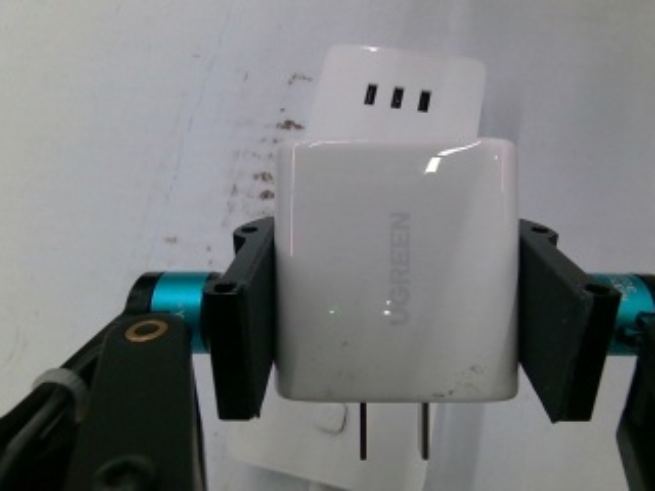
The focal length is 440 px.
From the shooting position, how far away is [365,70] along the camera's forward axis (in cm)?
23.4

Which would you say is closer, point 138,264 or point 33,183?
point 138,264

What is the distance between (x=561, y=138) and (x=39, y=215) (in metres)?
0.31

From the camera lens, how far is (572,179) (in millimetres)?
230

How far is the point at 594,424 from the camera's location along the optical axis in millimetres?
194

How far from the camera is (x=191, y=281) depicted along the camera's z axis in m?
0.09

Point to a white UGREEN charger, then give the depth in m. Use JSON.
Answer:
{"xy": [394, 271], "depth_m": 0.088}

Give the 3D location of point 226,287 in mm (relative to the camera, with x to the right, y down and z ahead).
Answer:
(-18, 7, 79)

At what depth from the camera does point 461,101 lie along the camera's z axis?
0.724 ft

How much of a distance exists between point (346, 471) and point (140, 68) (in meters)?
0.27

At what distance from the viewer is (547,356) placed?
0.08 m

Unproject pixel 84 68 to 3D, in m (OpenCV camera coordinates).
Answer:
(-0.161, -0.118, 0.300)

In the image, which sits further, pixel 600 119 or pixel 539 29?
pixel 539 29

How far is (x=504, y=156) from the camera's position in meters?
0.09

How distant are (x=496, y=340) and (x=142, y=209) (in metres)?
0.23

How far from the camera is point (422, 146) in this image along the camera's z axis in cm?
8.7

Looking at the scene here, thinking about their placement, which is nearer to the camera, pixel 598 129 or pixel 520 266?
pixel 520 266

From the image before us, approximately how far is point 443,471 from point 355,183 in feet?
0.54
